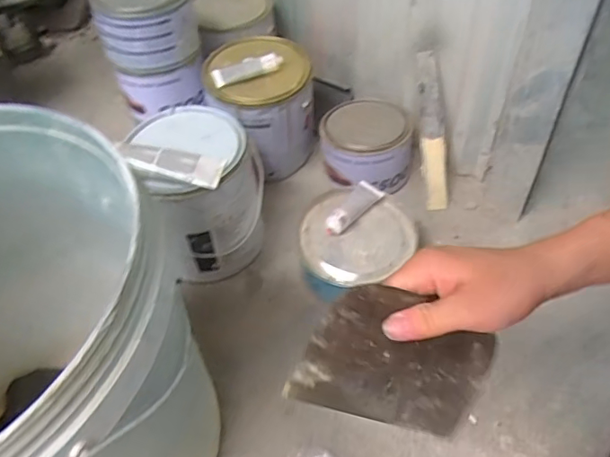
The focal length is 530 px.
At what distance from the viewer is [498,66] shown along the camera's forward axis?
2.386 feet

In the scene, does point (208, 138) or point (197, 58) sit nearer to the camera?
point (208, 138)

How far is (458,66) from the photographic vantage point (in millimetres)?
747

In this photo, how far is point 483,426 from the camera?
1.859ft

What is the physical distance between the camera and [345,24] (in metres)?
0.802

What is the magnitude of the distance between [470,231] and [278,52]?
37.4 centimetres

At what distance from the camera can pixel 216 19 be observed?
86.0 centimetres

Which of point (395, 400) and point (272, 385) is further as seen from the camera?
point (272, 385)

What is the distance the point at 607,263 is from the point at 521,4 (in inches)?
17.45

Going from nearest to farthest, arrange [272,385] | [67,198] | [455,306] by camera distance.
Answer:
[455,306]
[67,198]
[272,385]

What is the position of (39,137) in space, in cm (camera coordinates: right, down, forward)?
(-20.7, -7.1, 41.3)

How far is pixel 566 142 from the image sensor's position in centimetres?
82.7

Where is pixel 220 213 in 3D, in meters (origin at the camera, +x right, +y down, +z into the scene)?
(-0.102, -0.018, 0.634)

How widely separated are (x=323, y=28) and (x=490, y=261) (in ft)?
1.965

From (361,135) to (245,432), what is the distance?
1.403ft

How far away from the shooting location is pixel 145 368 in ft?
1.020

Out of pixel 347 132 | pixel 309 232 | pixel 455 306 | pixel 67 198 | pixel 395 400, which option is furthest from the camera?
pixel 347 132

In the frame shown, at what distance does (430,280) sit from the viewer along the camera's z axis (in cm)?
37.2

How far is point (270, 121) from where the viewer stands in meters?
0.732

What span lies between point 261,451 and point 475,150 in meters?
0.501

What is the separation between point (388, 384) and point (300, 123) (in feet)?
1.540

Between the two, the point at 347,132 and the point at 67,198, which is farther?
the point at 347,132

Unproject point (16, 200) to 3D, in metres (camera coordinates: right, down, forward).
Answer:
(-0.259, -0.025, 0.474)
